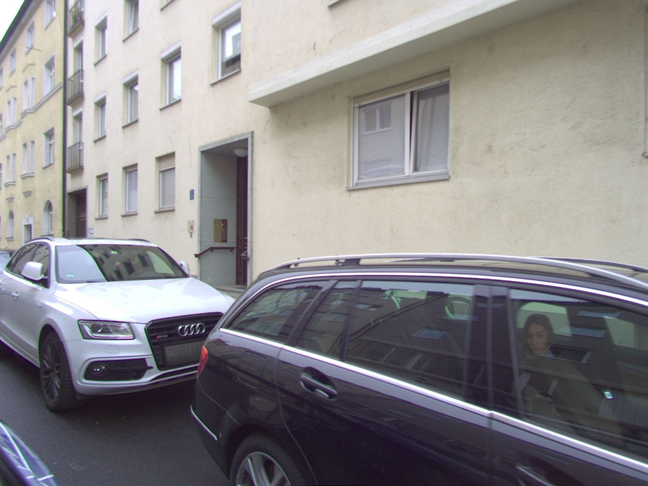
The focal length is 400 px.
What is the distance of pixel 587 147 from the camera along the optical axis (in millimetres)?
4454

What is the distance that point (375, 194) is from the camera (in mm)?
6438

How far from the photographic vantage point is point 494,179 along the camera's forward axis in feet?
16.9

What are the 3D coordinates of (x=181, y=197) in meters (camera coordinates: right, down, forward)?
(-3.75, -1.18, 10.72)

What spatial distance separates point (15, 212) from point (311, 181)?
24.5 metres

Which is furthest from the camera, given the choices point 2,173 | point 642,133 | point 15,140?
point 2,173

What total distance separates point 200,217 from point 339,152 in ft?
14.8

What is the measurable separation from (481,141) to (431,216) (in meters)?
1.17

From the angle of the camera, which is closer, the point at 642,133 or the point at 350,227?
the point at 642,133

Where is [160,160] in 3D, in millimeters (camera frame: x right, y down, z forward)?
(-4712, -2315, 11748)

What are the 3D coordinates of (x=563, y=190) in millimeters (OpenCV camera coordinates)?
(2787, -589, 4625)

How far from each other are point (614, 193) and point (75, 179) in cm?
1813

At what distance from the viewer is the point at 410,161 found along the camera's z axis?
243 inches

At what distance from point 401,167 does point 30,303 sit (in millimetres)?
5105

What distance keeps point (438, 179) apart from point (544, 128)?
4.73 feet

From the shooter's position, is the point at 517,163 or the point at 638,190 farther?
the point at 517,163

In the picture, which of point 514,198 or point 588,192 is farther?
point 514,198

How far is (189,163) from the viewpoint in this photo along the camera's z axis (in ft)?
34.1

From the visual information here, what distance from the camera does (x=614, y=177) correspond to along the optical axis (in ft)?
14.1

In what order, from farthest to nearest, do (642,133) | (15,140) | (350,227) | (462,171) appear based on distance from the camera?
(15,140) → (350,227) → (462,171) → (642,133)

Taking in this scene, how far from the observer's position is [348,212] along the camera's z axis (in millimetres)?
6828

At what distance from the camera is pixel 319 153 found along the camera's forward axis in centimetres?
732

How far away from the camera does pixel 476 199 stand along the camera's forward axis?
532 cm
